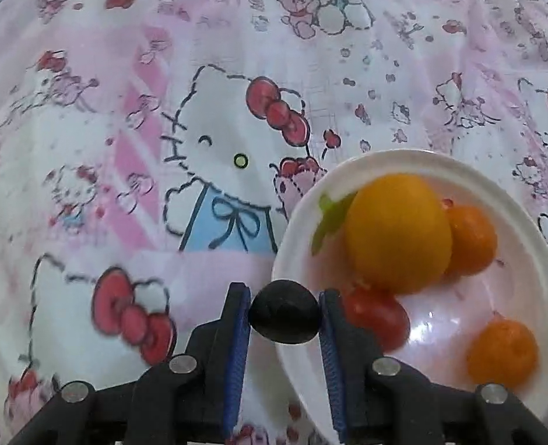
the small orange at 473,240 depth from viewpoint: 19 centimetres.
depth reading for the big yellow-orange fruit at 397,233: 16 centimetres.
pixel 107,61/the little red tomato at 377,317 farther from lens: Pixel 107,61.
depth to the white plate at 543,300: 19 centimetres.
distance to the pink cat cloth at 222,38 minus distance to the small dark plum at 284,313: 14 centimetres.
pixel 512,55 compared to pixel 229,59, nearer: Pixel 229,59.
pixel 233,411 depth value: 7 centimetres.
